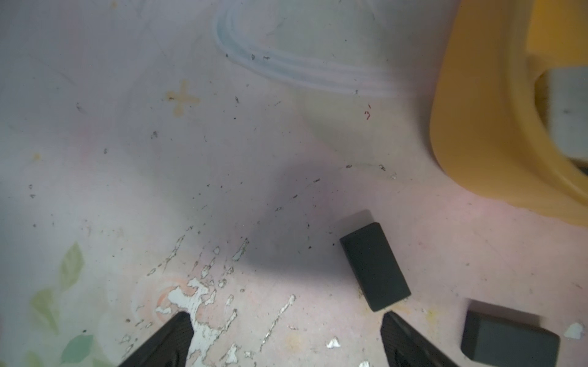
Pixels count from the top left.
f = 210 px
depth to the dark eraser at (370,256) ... 12.4 cm
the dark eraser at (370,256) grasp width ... 2.5 cm
